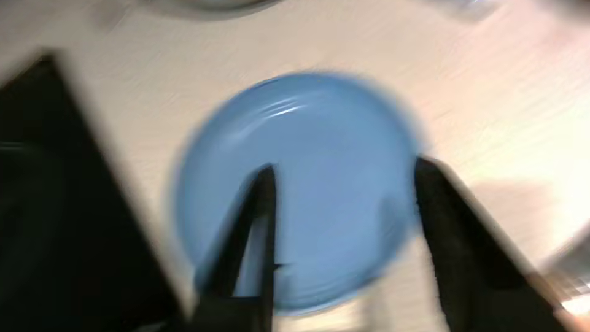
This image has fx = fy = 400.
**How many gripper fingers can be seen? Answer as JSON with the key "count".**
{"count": 2}

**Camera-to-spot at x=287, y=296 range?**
About 29.6 cm.

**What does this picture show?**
A blurry view from above of a round dish on a pale surface, with two dark gripper fingers reaching in from the bottom and a black object at the left edge.

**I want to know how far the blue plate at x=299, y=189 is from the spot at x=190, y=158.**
About 10.4 cm.

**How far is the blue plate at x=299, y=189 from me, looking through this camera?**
About 33.9 cm.

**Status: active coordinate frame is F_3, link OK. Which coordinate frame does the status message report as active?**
The active coordinate frame is F_3.

